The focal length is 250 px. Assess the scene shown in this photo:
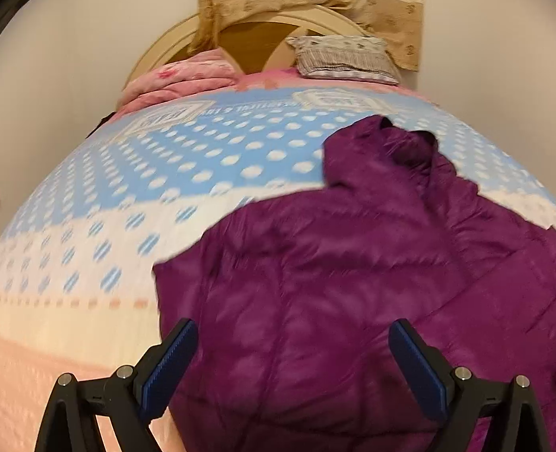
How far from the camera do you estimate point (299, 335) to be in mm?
133

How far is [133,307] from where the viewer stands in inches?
7.34

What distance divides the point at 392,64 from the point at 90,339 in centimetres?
171.9

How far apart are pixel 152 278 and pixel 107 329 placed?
0.07 m

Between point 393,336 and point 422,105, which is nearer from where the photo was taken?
point 393,336

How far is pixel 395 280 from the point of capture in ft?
0.56

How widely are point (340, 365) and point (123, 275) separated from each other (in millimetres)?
219

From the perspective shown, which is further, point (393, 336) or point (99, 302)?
point (99, 302)

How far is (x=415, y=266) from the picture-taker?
0.590 feet

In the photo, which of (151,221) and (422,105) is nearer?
(151,221)

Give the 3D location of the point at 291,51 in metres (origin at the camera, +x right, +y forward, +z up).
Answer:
(0.062, 1.190, 1.049)

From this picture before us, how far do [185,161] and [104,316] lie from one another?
287 mm

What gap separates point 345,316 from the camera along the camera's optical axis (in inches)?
5.75

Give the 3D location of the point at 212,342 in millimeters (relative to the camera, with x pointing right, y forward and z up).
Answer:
(-39, 127, -67)

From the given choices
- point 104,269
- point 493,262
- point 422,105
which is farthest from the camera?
point 422,105

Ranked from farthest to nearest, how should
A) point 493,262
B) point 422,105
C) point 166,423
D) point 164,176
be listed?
point 422,105, point 164,176, point 493,262, point 166,423

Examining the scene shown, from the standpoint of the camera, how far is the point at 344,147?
11.68 inches

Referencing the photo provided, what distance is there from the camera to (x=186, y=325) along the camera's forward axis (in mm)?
97

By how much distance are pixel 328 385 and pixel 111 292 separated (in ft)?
0.71

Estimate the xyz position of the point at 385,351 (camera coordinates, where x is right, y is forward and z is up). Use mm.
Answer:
(65, 123, -75)

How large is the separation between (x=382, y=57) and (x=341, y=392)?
1567 mm

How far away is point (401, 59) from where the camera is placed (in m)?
1.17

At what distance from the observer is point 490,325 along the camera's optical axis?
0.12 meters
